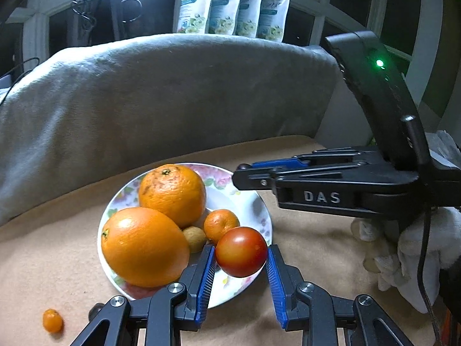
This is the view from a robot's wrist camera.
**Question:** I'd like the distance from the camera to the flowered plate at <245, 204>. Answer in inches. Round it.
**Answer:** 9 inches

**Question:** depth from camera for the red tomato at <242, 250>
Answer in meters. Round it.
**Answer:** 0.11 meters

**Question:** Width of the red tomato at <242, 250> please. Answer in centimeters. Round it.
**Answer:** 3 centimeters

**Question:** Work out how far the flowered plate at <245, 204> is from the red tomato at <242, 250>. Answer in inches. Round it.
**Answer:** 5 inches

